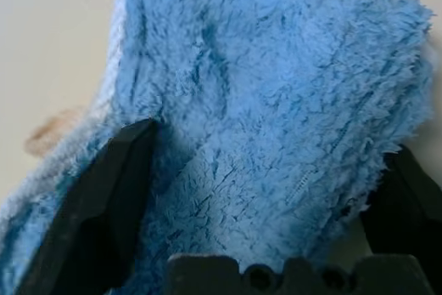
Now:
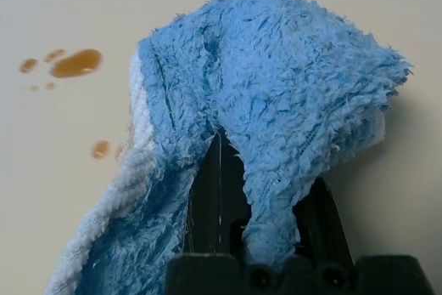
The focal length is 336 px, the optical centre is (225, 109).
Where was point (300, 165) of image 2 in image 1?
moved
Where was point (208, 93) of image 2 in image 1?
moved
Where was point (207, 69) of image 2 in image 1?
moved
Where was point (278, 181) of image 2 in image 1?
moved
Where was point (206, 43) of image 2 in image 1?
moved
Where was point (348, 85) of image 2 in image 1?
moved
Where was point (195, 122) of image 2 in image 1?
moved
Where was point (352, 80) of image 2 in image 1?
moved
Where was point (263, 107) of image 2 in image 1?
moved
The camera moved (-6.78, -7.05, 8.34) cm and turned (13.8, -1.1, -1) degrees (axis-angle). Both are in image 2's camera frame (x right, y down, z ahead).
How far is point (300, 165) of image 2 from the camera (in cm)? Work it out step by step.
Match in image 1: it moved, so can't triangulate
Depth by eye ≈ 8.0 cm
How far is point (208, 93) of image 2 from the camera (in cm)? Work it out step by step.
Match in image 1: it moved, so can't triangulate
Depth by eye ≈ 10.3 cm
